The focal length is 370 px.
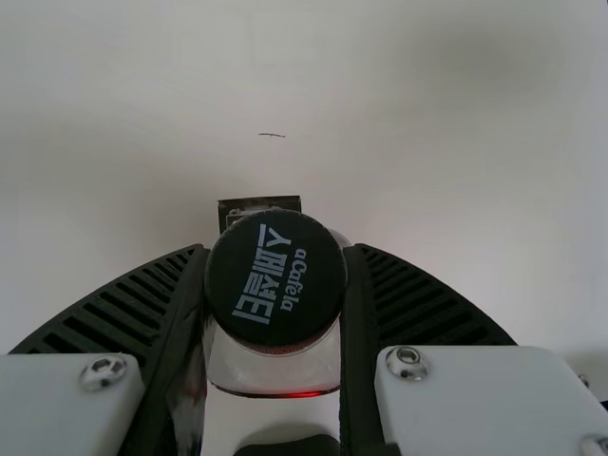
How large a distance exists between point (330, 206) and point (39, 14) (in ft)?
0.98

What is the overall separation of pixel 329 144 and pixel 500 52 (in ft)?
0.73

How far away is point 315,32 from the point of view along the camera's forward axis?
1.171 feet

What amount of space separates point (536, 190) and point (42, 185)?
0.45 metres

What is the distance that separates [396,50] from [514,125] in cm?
14.4

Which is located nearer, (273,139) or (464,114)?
(273,139)

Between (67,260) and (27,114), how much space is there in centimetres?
12.6

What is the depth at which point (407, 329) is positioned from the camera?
0.08 metres

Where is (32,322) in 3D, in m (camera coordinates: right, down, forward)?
(-0.205, 0.076, 0.278)

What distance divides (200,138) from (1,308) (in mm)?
200

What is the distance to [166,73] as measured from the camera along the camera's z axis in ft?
1.07

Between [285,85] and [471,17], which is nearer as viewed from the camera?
[285,85]

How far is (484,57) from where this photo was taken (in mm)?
387

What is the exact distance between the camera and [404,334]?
83mm

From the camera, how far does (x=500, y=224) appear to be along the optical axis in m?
0.36

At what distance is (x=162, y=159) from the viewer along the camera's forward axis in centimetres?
31.4

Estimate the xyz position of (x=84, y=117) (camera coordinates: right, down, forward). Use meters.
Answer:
(-0.184, -0.088, 0.308)

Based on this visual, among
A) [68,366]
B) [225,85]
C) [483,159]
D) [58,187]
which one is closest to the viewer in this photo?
[68,366]

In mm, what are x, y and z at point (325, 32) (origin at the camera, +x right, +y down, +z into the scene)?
(21, -184, 359)

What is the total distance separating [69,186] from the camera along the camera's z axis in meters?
0.30

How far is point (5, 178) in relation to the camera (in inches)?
11.42

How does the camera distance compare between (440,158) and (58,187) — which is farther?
(440,158)

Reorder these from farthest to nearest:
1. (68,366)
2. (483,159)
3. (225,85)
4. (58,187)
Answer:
(483,159), (225,85), (58,187), (68,366)
